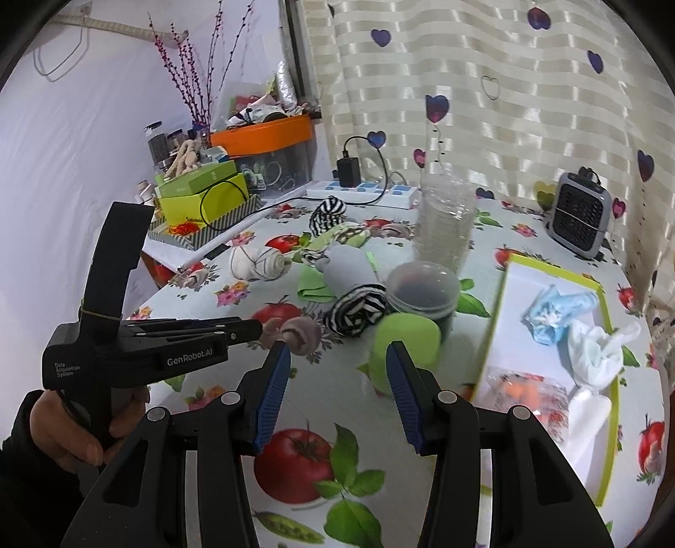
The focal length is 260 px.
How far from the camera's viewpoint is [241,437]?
2.47 inches

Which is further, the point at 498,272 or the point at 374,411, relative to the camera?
the point at 498,272

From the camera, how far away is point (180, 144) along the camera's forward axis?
0.878 m

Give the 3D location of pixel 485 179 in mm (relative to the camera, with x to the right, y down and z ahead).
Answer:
(338, -233, 481)

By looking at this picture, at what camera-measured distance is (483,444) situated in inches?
2.46

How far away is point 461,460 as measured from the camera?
0.160 ft

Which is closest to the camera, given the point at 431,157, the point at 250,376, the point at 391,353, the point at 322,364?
the point at 250,376

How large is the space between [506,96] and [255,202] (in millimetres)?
634

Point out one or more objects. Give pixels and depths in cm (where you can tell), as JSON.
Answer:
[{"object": "dark lidded jar", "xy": [422, 293], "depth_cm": 21.7}, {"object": "tall clear container", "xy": [445, 223]}, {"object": "orange-lidded bin", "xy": [270, 135], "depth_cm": 54.2}, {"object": "green jar", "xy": [409, 342]}, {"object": "white cloth", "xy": [595, 354]}, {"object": "green-rimmed white tray", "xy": [504, 295], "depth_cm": 26.9}]

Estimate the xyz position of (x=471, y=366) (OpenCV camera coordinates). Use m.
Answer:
(0.128, 0.079, 0.212)

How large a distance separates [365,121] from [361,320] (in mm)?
518

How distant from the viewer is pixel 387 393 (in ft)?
0.653

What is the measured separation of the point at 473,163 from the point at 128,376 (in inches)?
25.13

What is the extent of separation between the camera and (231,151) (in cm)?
61.3

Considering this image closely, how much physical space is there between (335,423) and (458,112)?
0.572m

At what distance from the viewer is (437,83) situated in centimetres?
38.5

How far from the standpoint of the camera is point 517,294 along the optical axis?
266 millimetres

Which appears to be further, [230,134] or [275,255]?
[230,134]
